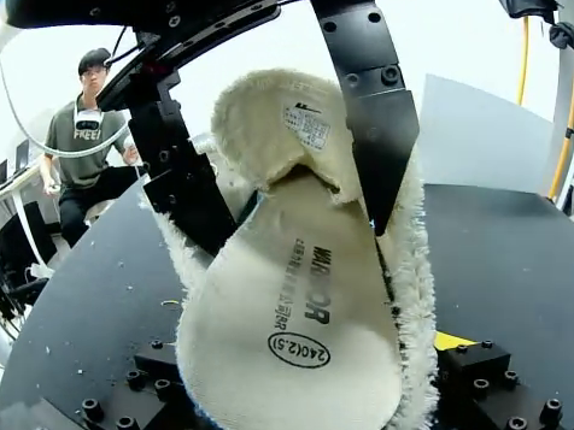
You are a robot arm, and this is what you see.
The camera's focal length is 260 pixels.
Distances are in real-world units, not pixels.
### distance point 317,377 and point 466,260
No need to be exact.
The straight-line distance between point 317,377 and point 466,260 is 0.17 metres.

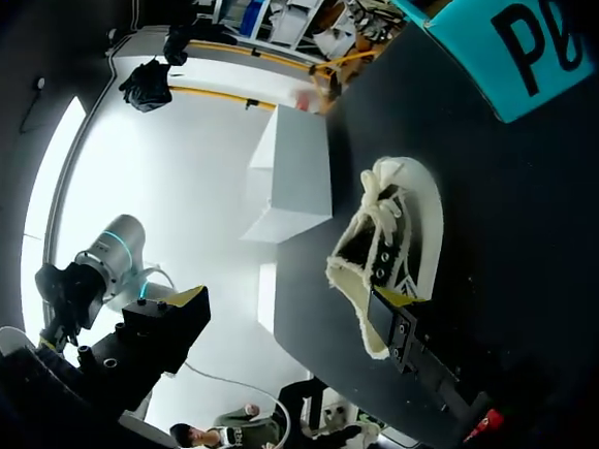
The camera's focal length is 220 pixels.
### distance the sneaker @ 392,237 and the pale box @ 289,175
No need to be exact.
The straight-line distance between the sneaker @ 392,237 and the pale box @ 289,175 is 0.29 metres.

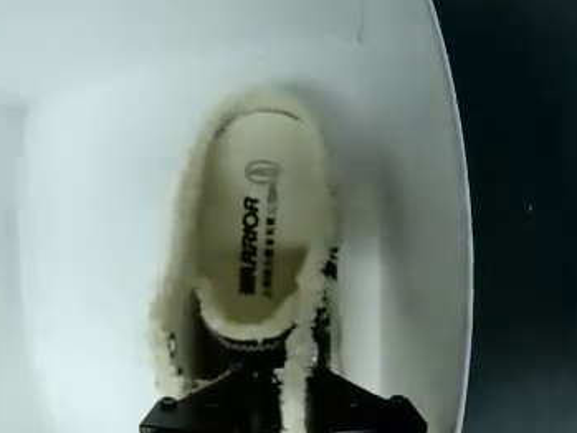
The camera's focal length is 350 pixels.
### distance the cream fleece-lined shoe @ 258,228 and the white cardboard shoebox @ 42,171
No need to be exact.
The straight-line distance between the cream fleece-lined shoe @ 258,228 and the white cardboard shoebox @ 42,171 is 0.21 metres.

